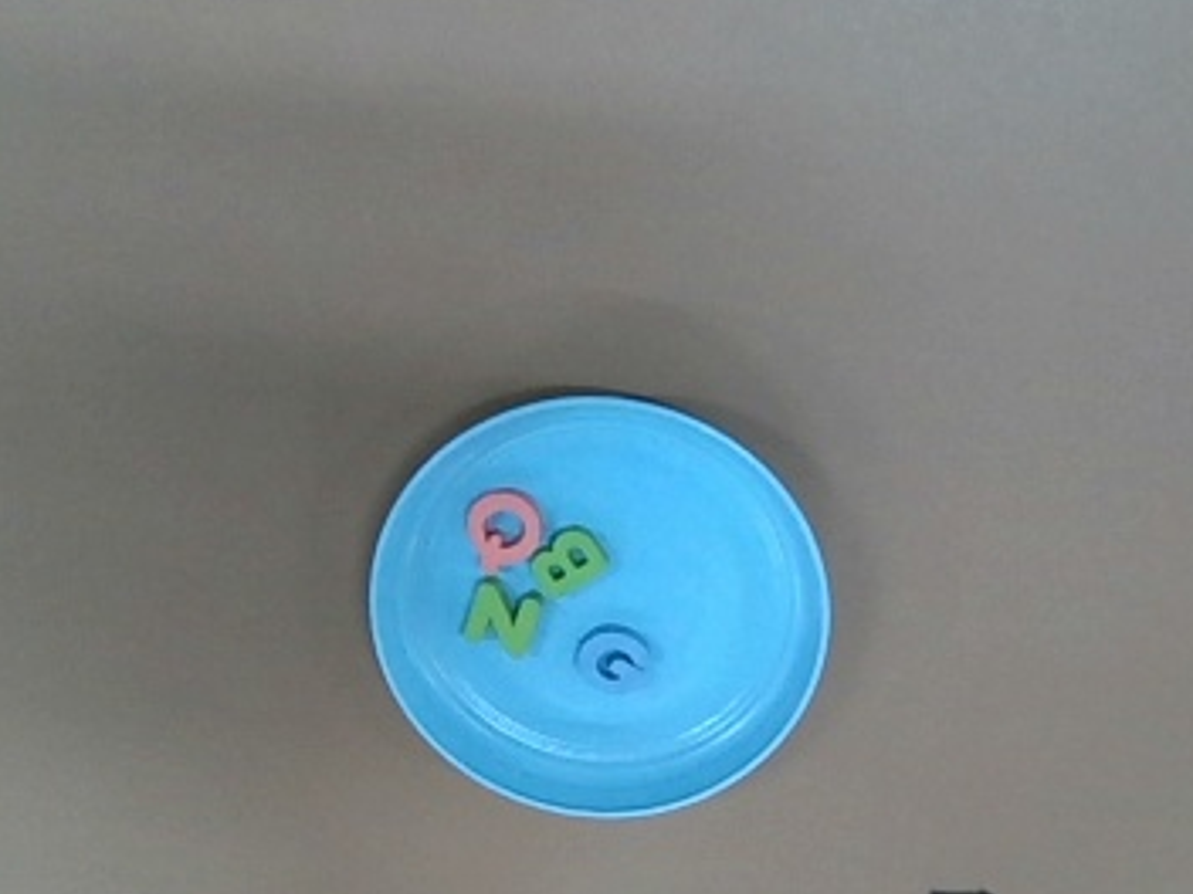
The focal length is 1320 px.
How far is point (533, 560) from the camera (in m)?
0.575
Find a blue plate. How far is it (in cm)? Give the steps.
Pixel: (601, 590)
Edges: (441, 449), (755, 763)
Size in the image = sqrt((755 - 441)**2 + (763 - 449)**2) = 444 px
True size ~ 19.7 cm
Depth = focal length * true size / size in the image = 1320 * 19.7 / 444 = 58.6 cm
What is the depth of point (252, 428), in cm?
57.8
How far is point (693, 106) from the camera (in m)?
0.524
